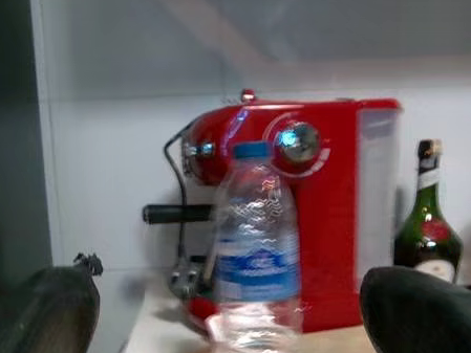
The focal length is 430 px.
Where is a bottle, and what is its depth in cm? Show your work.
Location: (257, 303)
Opposite edges: (215, 282), (298, 283)
Apparent size = √((298 - 215)² + (283 - 282)²) = 83 px
Real size ≈ 6.2 cm
Distance = focal length × real size / apparent size = 430 × 6.2 / 83 = 32.1 cm
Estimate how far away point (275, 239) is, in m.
0.30
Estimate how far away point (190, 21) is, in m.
0.66
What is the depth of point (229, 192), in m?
0.31
